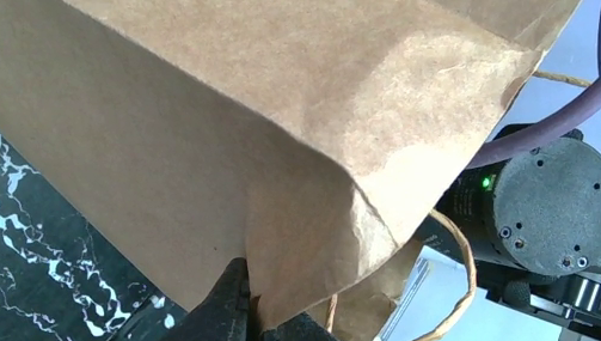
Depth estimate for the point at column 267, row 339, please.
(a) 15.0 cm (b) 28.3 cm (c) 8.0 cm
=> (c) 8.0 cm
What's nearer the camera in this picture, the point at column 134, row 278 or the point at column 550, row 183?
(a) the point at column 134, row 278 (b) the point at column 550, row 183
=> (b) the point at column 550, row 183
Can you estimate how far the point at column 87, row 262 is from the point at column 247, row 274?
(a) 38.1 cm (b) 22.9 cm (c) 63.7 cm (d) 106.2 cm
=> (a) 38.1 cm
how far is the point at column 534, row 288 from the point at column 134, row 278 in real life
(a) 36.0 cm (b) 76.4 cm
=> (a) 36.0 cm
